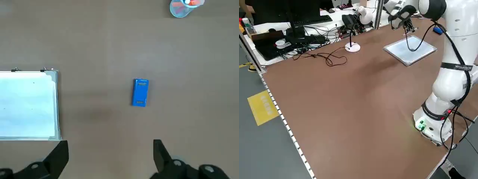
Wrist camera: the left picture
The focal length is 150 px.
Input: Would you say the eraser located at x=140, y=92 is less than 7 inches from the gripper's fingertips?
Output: no
